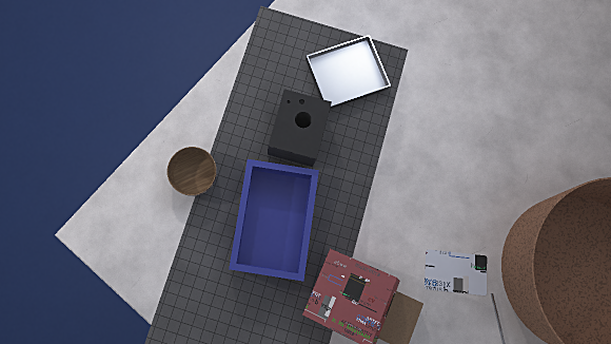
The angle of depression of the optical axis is 80 deg.
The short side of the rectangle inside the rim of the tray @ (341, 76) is 8 centimetres.
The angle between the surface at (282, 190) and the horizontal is 0 deg.
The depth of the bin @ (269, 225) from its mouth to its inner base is 4 centimetres.
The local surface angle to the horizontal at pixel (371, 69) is 1 deg.
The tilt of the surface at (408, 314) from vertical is 90 deg.
